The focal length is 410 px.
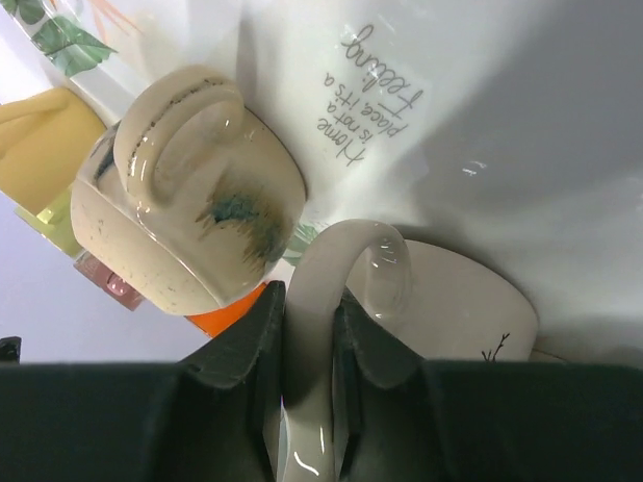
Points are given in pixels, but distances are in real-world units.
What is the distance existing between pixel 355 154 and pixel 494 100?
0.208ft

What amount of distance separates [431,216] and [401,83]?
0.06 meters

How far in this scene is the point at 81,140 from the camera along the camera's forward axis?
36.6cm

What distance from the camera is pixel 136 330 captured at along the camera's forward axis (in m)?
0.71

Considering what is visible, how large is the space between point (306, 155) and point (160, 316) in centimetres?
63.8

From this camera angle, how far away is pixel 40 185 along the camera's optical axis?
348 millimetres

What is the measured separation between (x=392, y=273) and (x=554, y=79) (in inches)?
3.38

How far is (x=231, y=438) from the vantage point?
0.176 ft

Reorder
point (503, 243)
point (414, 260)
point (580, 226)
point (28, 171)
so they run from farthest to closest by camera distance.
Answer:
1. point (28, 171)
2. point (414, 260)
3. point (503, 243)
4. point (580, 226)

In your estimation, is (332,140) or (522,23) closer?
(522,23)

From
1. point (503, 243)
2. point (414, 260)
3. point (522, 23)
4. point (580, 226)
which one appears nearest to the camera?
point (522, 23)

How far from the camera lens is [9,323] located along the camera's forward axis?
653 mm

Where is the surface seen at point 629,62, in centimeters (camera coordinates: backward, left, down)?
(-8.0, -6.1, -3.5)

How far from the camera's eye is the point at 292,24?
12.6 centimetres

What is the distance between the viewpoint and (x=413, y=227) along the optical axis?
6.89 inches

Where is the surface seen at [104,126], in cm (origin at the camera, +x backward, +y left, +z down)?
(-38.3, 20.6, -10.9)

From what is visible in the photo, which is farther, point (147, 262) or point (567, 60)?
point (147, 262)

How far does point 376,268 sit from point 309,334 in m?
0.06

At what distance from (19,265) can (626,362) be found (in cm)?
80.8

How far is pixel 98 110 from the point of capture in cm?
35.8

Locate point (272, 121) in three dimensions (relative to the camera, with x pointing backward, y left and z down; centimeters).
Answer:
(-17.9, 2.2, -5.3)

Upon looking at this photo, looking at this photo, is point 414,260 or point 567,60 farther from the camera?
point 414,260

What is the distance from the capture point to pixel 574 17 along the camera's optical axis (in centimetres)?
7.9
